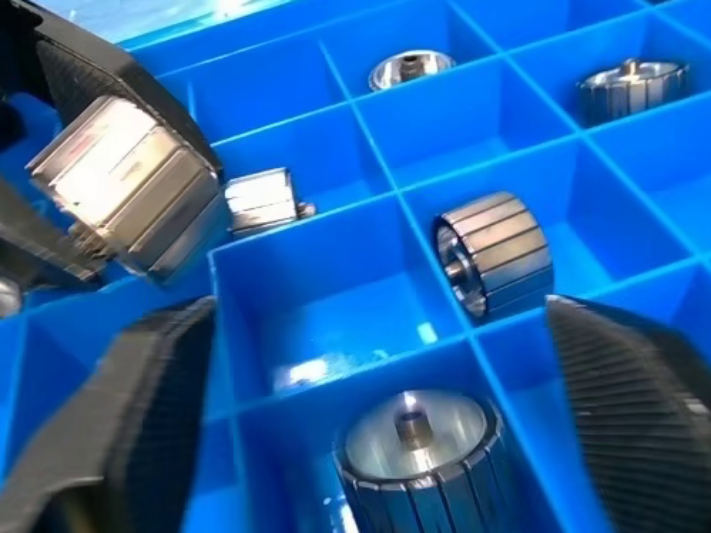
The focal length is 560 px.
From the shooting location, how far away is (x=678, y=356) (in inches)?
3.07

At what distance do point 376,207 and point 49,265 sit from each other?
83 millimetres

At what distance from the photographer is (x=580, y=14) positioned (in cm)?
21.6

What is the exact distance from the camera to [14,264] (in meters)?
0.098

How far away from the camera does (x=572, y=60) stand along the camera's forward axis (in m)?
0.186

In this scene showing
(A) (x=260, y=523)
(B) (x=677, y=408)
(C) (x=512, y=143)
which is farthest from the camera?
(C) (x=512, y=143)

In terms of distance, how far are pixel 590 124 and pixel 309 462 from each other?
140 millimetres

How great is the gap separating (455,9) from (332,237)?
0.108m

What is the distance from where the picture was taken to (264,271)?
0.514 ft

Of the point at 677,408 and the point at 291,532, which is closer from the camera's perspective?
the point at 677,408

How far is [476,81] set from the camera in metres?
0.183

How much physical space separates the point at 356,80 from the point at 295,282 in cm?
9.4

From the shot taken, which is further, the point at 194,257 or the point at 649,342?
the point at 194,257

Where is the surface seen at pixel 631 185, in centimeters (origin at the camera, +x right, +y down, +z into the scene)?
(6.9, -2.0, 14.4)

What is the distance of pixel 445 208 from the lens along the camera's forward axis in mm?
157

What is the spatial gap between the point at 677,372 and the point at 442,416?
0.049m

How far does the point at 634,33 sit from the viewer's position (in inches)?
7.37

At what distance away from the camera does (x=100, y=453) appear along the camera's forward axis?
59 mm

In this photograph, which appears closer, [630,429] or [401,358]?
[630,429]

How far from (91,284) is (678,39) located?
0.186 meters

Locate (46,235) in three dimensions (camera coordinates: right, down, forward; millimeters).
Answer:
(-55, -5, 97)

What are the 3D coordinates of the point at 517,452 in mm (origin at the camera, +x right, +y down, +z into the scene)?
(31, 35, 109)

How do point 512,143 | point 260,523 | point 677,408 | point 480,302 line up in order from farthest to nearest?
point 512,143, point 480,302, point 260,523, point 677,408
